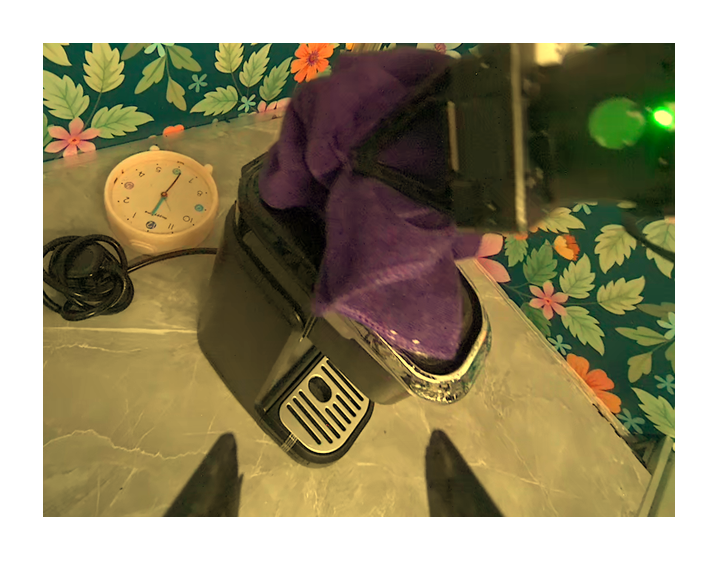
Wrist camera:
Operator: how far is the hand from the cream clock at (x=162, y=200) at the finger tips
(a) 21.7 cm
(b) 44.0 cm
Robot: (b) 44.0 cm
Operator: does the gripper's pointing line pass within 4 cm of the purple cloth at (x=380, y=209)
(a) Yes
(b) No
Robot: (a) Yes
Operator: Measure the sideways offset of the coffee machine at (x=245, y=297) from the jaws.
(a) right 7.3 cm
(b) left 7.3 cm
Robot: (b) left 7.3 cm
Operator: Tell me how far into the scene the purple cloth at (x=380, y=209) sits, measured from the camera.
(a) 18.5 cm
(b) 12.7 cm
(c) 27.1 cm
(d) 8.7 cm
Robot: (a) 18.5 cm
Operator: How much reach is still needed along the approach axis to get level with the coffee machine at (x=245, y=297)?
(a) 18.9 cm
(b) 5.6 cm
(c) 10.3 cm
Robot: (a) 18.9 cm
